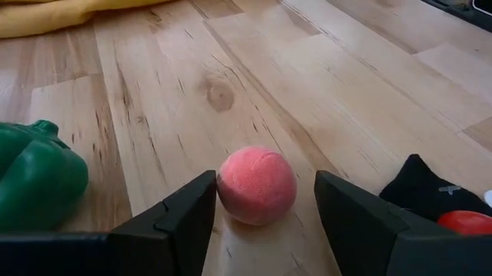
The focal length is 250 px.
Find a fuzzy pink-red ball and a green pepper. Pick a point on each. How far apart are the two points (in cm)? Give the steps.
Fuzzy pink-red ball: at (257, 179), depth ≈ 9.1 cm
Green pepper: at (43, 169), depth ≈ 8.7 cm
Difference across the image ≈ 7.6 cm
Depth difference = 9.1 - 8.7 = 0.4 cm
Distance = sqrt(difference across the image^2 + depth difference^2) = sqrt(7.6^2 + 0.4^2) = 7.6 cm
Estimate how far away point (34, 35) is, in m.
0.20
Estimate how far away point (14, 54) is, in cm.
18.4
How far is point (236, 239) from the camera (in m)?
0.10
